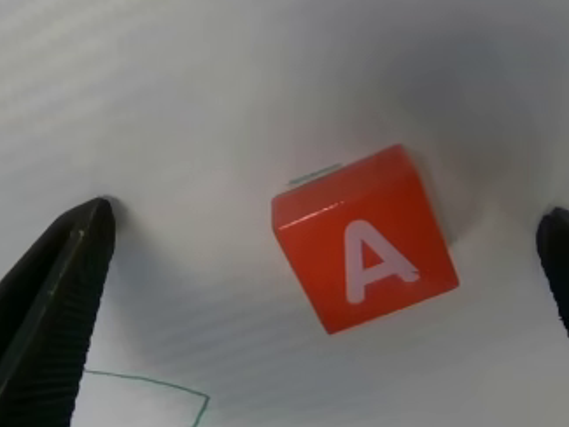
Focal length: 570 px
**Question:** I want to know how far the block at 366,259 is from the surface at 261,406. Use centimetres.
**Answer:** 5.9 cm

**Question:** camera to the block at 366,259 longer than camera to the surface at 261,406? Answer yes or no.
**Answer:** no

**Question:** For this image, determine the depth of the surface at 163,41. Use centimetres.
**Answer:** 10.9 cm

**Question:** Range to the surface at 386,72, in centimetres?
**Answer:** 11.2 cm

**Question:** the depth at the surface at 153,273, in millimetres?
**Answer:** 130 mm

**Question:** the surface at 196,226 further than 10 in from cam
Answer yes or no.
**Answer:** no

